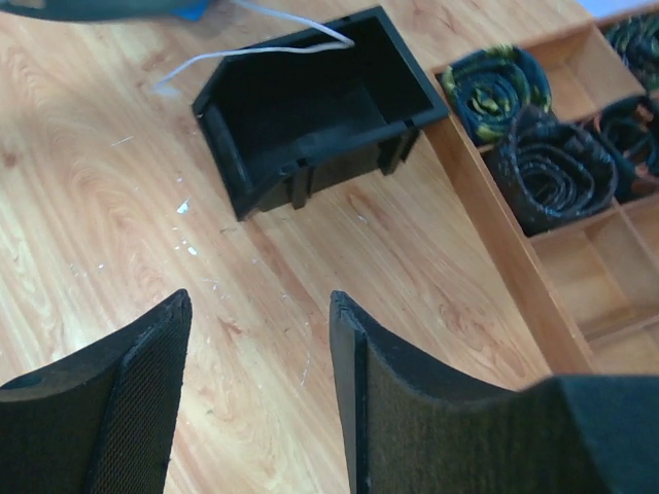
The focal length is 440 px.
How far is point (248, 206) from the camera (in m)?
0.352
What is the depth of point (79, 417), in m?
0.063
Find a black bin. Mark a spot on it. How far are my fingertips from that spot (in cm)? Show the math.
Where the fingertips would meet: pixel (261, 302), depth: about 14.9 cm
Black bin: pixel (311, 118), depth: about 42.6 cm
Ahead = object depth - fingertip depth = 42.6 - 14.9 = 27.7 cm
Right of the fingertips: about 3.7 cm
Down from the fingertips: about -14.0 cm
Total distance = sqrt(ahead^2 + right^2 + down^2) = sqrt(27.7^2 + 3.7^2 + (-14.0)^2) = 31.3 cm
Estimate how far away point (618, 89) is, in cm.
40.1
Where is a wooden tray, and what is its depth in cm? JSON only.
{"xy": [612, 280], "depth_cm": 37.4}
